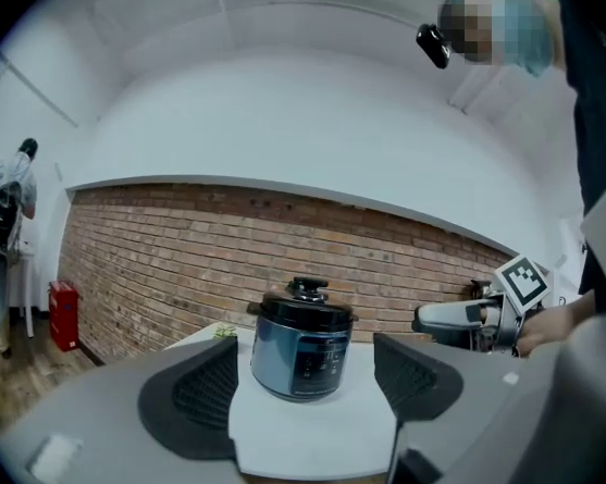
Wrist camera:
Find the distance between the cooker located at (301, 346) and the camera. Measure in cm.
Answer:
Approx. 27.3 cm.
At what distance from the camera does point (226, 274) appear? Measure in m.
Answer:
Approx. 0.746 m.
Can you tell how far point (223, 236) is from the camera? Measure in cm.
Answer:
Approx. 79.0 cm.
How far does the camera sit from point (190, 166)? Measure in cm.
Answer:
Approx. 73.1 cm.
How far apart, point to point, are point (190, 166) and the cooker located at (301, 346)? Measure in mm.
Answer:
Approx. 945 mm.
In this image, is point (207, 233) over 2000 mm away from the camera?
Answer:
No.
